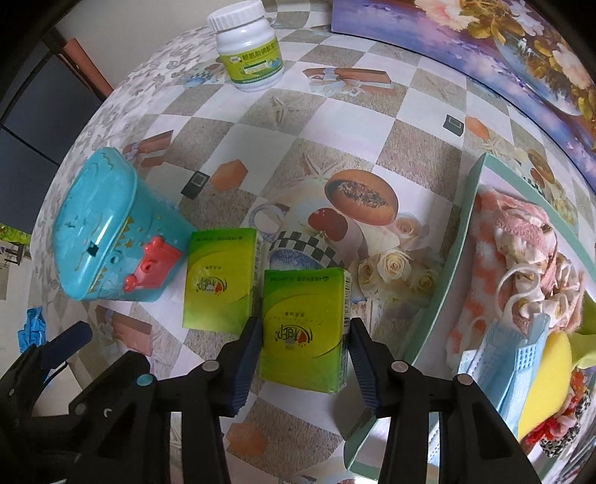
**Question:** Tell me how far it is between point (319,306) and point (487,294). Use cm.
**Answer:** 9.9 cm

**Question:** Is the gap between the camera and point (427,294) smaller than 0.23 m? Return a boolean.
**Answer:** true

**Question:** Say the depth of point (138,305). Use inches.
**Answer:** 6.2 in

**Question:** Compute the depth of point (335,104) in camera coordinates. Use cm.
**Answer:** 17.1 cm

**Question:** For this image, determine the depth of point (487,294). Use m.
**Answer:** 0.099 m

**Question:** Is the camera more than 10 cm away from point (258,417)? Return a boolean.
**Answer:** true

